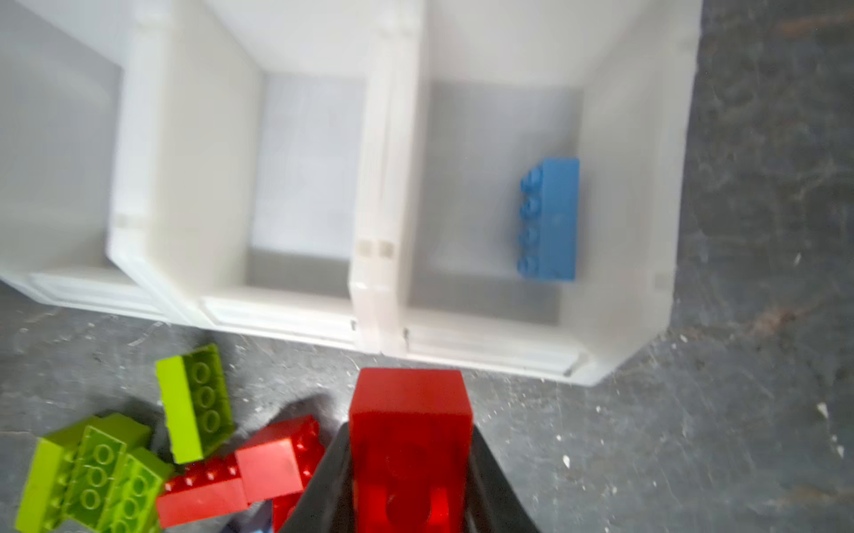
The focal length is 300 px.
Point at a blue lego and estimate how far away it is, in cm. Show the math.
Position in the image: (549, 184)
Endpoints: (545, 280), (550, 158)
Size in the image = sqrt((550 - 545)^2 + (280 - 158)^2) = 122 px
Physical size ≈ 6.3 cm
Distance from the camera = focal length * physical size / size in the image = 300 * 6.3 / 122 = 15.5 cm
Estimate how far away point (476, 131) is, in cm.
19.8
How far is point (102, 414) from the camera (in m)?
0.23
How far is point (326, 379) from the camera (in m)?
0.21
